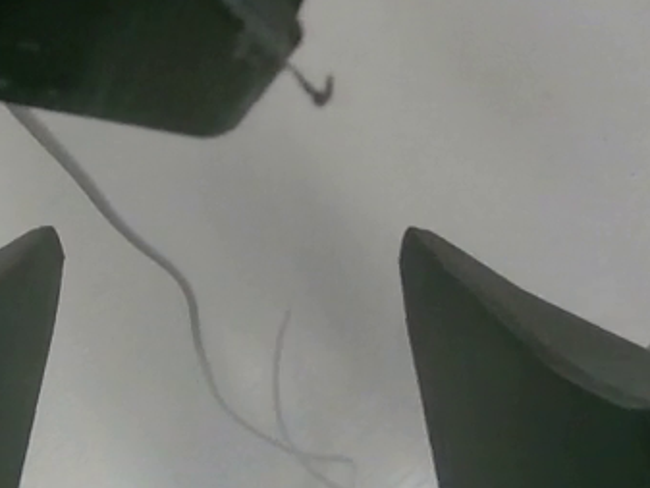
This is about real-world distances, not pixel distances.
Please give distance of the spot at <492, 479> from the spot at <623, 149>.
26.0 cm
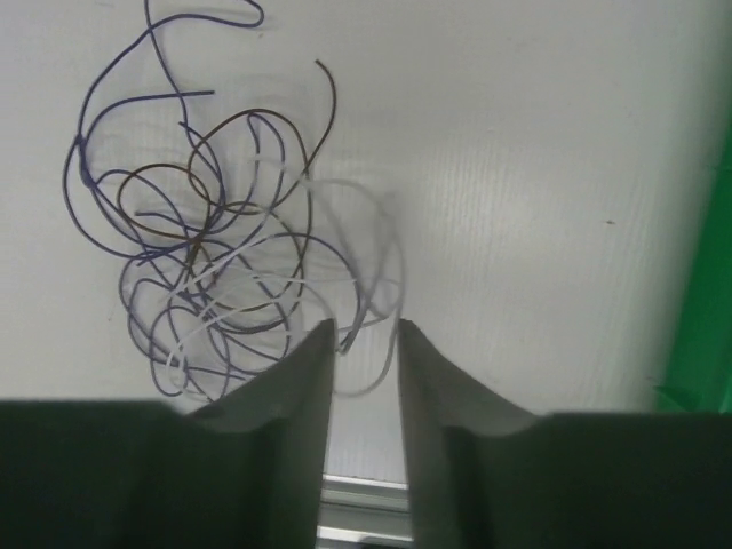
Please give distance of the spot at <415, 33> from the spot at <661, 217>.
16.6 cm
